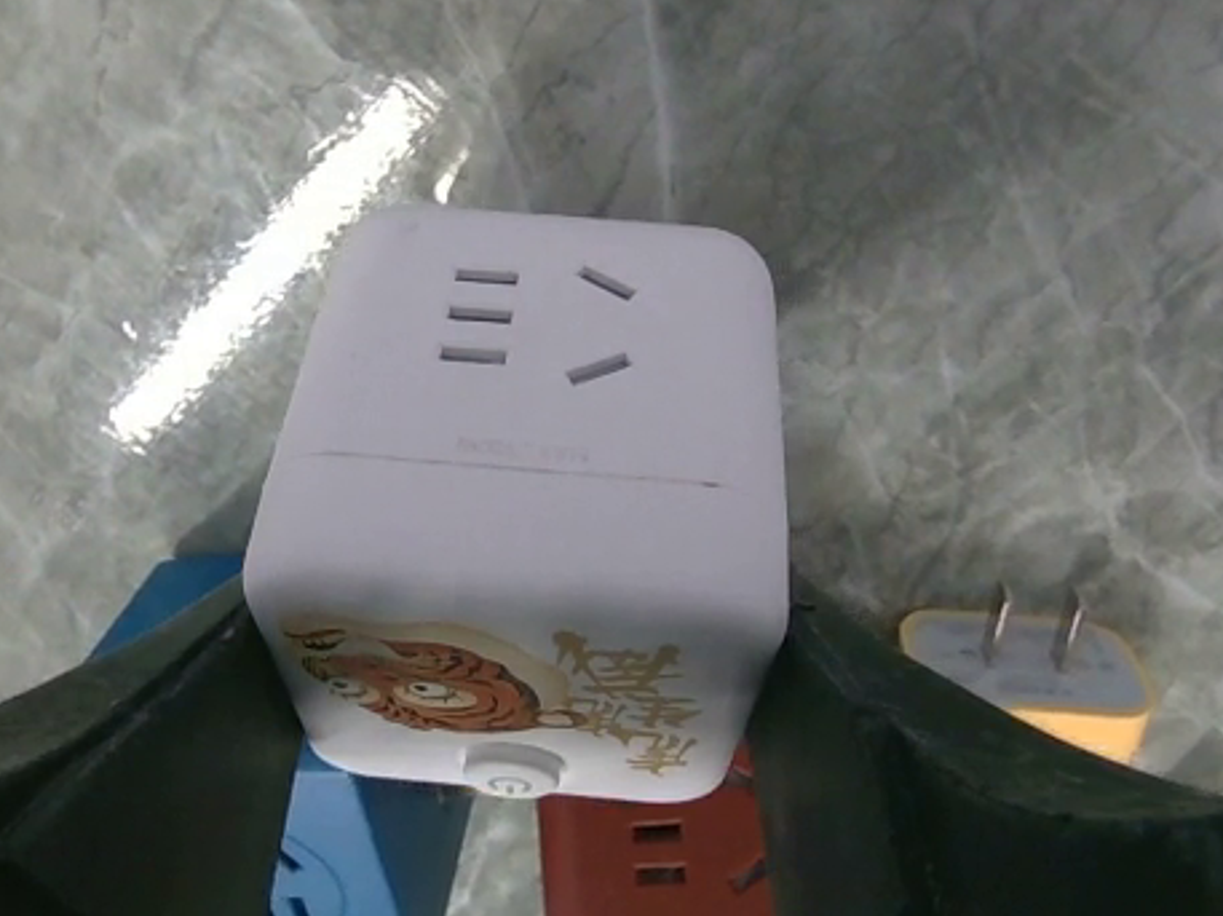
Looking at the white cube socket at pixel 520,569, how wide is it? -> 5.7 centimetres
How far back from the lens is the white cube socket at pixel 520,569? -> 10.8 centimetres
